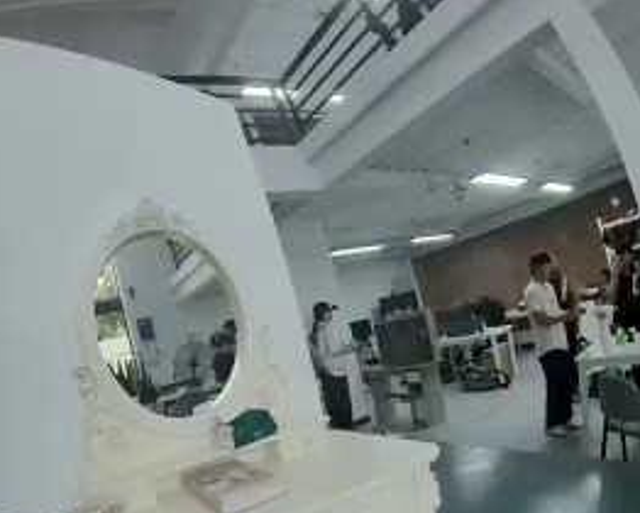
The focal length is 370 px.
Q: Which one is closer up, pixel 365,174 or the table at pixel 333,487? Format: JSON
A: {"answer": "table at pixel 333,487"}
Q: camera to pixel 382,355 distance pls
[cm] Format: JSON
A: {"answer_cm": 466.5}
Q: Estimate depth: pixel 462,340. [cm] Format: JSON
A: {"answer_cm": 484.5}
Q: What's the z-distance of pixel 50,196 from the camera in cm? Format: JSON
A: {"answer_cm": 89.2}
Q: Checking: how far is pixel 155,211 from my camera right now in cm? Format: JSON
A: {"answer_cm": 102.9}
